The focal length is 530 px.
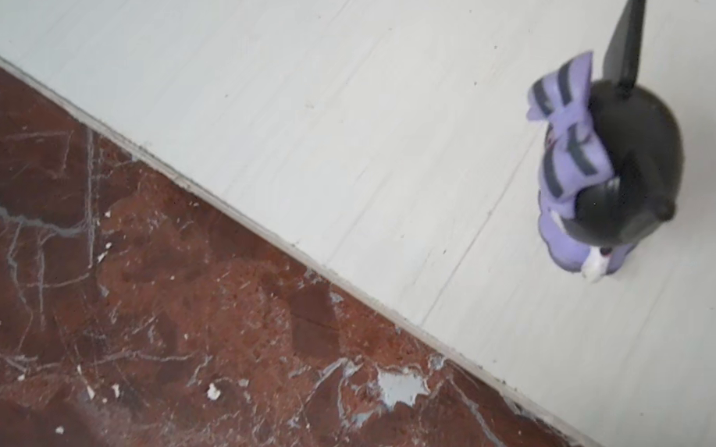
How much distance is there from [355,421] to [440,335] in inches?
3.10

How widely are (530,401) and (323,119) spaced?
0.366ft

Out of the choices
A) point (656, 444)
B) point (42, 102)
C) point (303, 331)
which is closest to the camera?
point (656, 444)

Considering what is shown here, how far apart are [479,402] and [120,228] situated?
18.4 cm

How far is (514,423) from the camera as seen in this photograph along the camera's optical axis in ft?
0.64

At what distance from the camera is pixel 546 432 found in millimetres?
190

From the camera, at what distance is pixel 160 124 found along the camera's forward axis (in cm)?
20.6

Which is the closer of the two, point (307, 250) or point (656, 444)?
point (656, 444)

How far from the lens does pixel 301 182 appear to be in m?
0.18

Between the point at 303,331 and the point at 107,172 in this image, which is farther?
the point at 107,172

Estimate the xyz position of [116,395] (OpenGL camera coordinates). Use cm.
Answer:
(-9.8, -6.9, -24.2)

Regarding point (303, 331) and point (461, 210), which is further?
point (303, 331)

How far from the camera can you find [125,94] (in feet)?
0.71

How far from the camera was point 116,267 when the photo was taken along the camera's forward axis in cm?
26.7

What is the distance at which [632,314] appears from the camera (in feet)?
0.45

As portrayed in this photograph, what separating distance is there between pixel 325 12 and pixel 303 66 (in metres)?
0.02

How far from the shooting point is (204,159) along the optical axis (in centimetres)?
19.6

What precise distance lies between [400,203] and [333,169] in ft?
0.09

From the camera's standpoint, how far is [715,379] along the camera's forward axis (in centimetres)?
12.6

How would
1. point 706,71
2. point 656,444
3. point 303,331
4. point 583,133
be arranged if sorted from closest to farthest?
point 583,133, point 656,444, point 706,71, point 303,331

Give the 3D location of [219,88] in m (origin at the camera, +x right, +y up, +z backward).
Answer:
(-0.047, 0.045, -0.207)

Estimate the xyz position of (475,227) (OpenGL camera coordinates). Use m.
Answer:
(0.037, -0.001, -0.161)

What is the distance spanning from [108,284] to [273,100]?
0.12 meters
